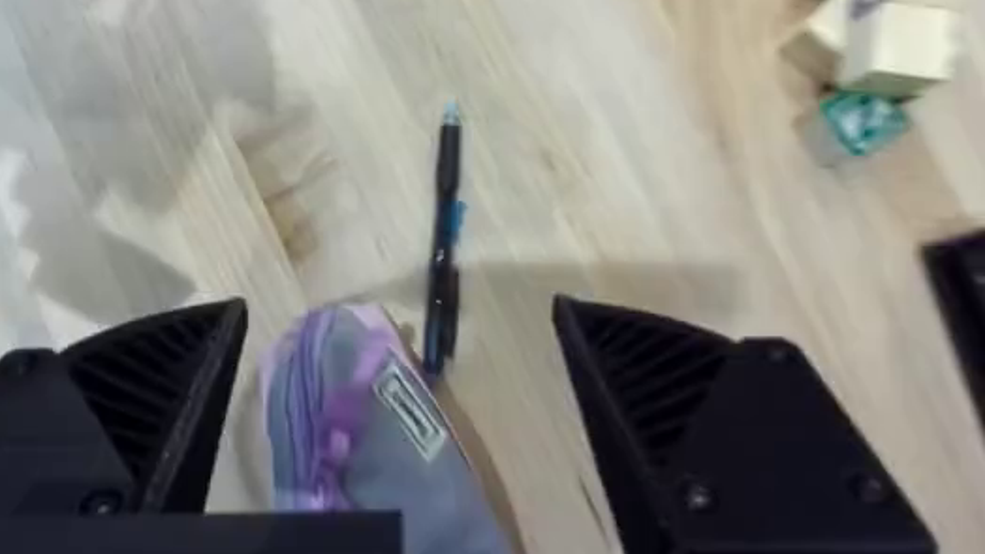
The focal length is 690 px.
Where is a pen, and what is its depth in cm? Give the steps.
Position in the image: (444, 239)
Opposite edges: (437, 380), (456, 105)
Apparent size = sqrt((456 - 437)**2 + (380 - 105)**2) = 276 px
True size ~ 14.4 cm
Depth = focal length * true size / apparent size = 690 * 14.4 / 276 = 36.0 cm
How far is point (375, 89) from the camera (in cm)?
36.7
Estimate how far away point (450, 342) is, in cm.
35.1
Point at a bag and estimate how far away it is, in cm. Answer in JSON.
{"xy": [384, 466], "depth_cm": 27.9}
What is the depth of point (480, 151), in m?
0.361
